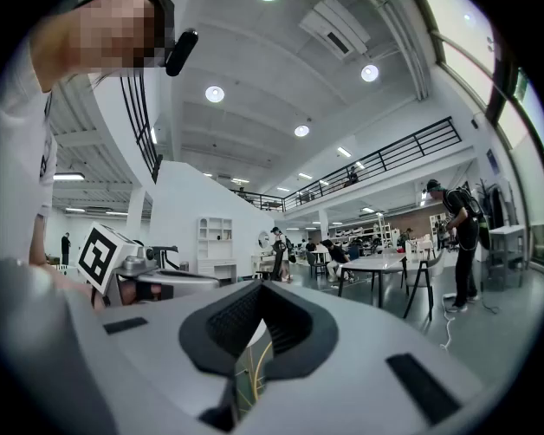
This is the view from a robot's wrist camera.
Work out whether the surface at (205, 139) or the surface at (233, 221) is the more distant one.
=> the surface at (205, 139)
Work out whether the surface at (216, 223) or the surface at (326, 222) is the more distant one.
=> the surface at (326, 222)
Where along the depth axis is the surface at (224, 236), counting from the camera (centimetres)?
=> 337 cm or so.
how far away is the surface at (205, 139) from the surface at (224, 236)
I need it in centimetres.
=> My estimate is 412 cm.
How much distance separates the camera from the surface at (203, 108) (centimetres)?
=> Depth: 333 cm.
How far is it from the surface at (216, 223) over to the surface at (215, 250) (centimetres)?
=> They're about 71 cm apart.
